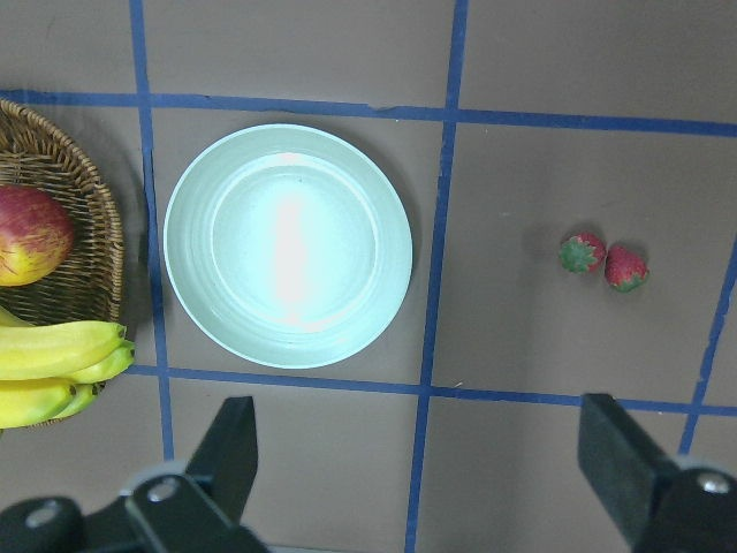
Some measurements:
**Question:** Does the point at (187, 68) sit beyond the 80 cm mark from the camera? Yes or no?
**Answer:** No.

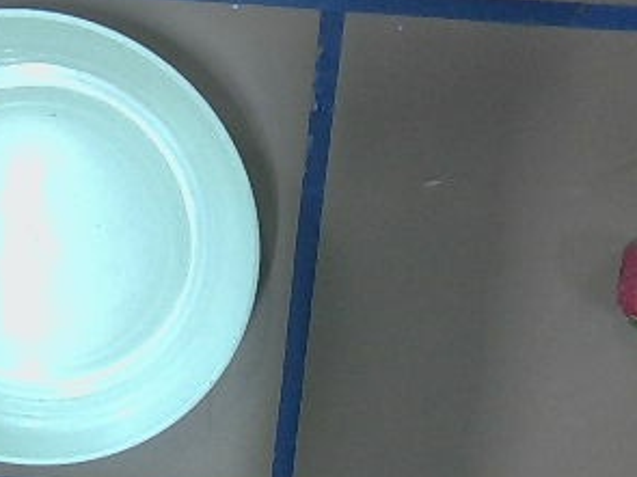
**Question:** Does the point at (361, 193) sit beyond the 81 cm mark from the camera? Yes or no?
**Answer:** No.

